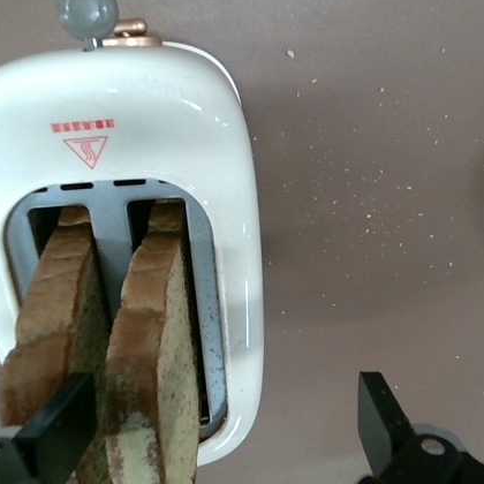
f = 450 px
Input: What distance is the toaster from the robot's fingertips? Tell me briefly.
Output: The Euclidean distance from the gripper fingertips to the toaster is 4.0 inches.
